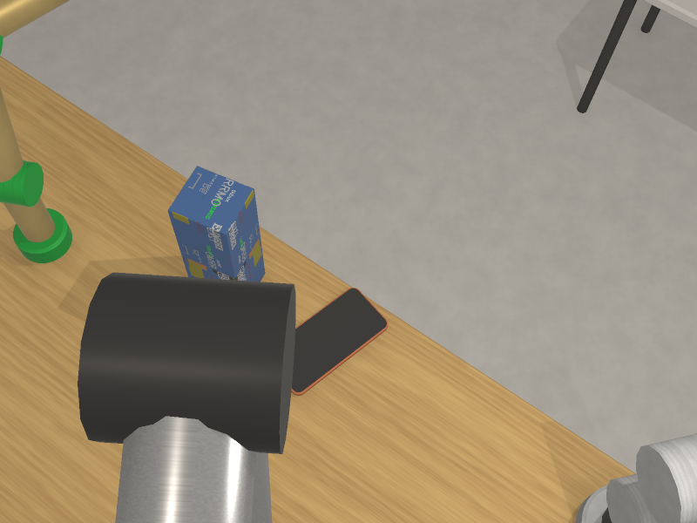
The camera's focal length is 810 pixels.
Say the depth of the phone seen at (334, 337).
~1068 millimetres.
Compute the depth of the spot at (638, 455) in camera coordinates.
~779 millimetres.
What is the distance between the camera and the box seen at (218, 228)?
~904 millimetres.
